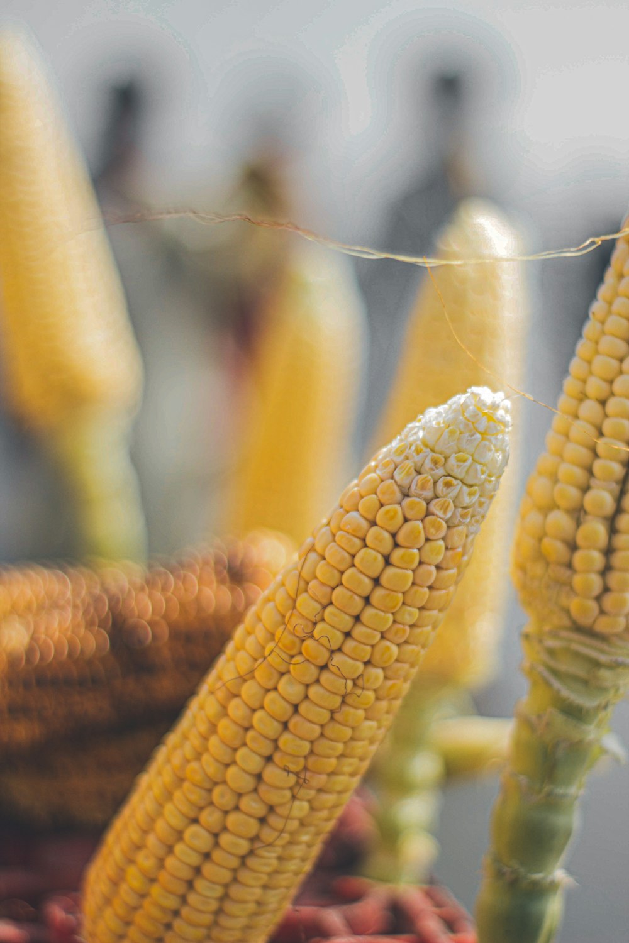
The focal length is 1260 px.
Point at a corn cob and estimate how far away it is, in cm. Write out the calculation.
Pixel: (485, 577)
Endpoints: (415, 879), (481, 205)
Apparent size = sqrt((481 - 415)^2 + (879 - 205)^2) = 677 px
True size: about 25.0 cm
Depth = focal length * true size / apparent size = 1260 * 25.0 / 677 = 46.5 cm
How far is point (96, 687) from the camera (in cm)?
45.8
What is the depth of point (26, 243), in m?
0.535
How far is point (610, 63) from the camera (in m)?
0.544
